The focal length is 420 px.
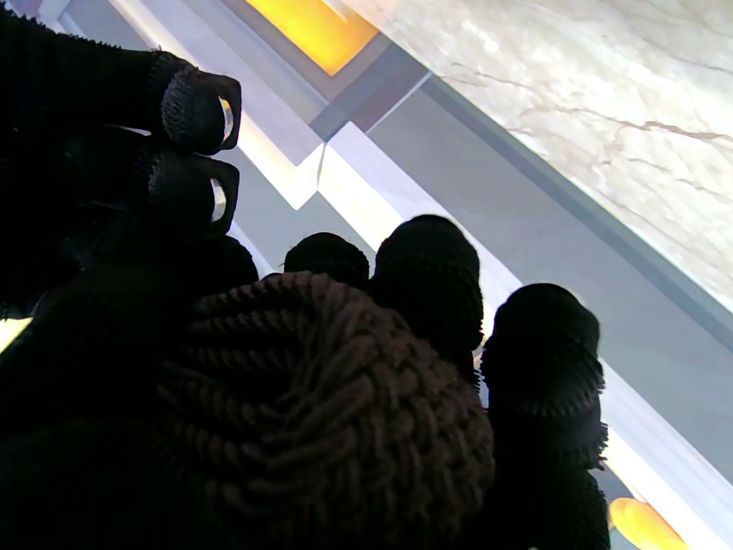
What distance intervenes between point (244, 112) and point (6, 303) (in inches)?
15.47

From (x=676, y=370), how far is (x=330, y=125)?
0.359m

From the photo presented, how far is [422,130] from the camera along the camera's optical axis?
40.8 cm

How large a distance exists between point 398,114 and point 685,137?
0.829 ft

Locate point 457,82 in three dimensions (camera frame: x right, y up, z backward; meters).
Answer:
(0.079, 0.169, -0.386)

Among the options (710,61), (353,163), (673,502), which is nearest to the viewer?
(710,61)

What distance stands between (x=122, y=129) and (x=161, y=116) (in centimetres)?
1.4

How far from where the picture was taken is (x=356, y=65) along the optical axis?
17.13 inches

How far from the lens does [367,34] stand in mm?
440

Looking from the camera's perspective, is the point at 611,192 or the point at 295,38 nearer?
the point at 611,192

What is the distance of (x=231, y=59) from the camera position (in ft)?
1.538

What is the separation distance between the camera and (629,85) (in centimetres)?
21.1

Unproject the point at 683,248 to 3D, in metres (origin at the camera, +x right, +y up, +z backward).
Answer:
(0.213, 0.017, -0.309)

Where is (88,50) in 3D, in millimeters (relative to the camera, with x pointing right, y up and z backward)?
(-74, 60, -104)

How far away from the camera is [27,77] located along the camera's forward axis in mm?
95

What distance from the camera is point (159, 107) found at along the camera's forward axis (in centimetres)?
10.3

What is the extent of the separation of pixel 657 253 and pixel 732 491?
0.173m

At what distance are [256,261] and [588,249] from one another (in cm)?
29.4

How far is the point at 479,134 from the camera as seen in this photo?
0.396 m

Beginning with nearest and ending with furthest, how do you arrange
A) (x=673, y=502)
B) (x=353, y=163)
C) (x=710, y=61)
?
(x=710, y=61), (x=673, y=502), (x=353, y=163)

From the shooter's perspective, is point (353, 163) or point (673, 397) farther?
point (353, 163)

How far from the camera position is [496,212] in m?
0.379

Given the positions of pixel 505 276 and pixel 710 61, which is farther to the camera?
pixel 505 276
